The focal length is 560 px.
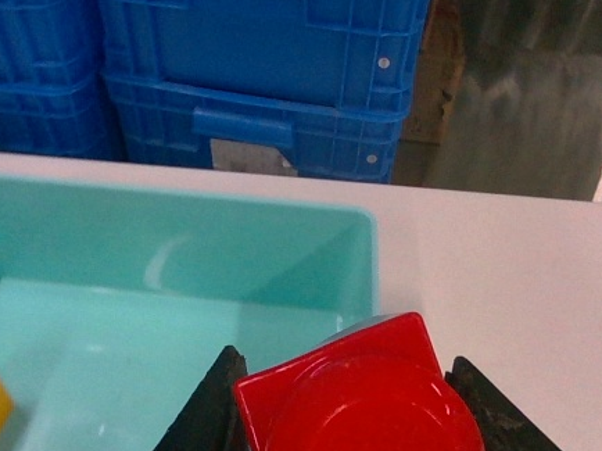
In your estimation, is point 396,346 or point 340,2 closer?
point 396,346

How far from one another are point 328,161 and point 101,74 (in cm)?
24.8

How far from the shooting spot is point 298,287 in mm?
404

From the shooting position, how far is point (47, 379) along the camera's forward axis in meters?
0.365

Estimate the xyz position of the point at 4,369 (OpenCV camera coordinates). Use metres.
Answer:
(-0.199, 0.097, 0.368)

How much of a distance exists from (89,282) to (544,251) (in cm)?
38.4

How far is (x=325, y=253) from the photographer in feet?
1.252

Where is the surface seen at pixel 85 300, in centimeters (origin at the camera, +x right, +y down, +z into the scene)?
(-16.3, 5.7, 41.5)

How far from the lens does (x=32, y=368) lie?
1.216ft

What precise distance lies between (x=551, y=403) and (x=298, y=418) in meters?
0.373

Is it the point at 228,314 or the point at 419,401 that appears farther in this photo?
the point at 228,314

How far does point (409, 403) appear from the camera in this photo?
7.0 cm

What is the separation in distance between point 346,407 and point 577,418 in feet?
1.231

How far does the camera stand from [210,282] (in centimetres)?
40.8

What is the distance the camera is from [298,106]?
0.554 metres

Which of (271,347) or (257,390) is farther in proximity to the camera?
(271,347)

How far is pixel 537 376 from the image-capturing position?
0.400 m
